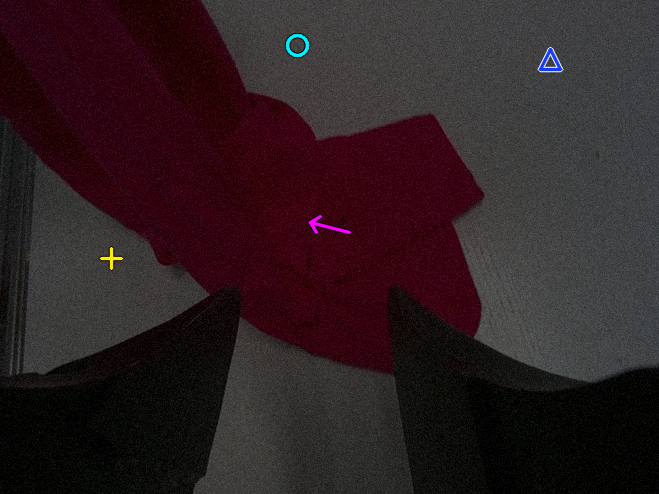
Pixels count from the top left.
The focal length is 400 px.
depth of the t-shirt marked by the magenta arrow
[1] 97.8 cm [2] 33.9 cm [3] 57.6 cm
[2]
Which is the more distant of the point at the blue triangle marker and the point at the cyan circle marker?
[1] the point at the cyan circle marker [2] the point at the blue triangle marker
[1]
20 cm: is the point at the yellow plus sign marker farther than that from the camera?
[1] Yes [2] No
[1]
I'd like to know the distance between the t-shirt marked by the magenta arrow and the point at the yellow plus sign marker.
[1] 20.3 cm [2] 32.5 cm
[1]
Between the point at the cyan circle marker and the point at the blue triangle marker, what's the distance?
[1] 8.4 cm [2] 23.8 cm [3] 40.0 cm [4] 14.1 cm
[2]
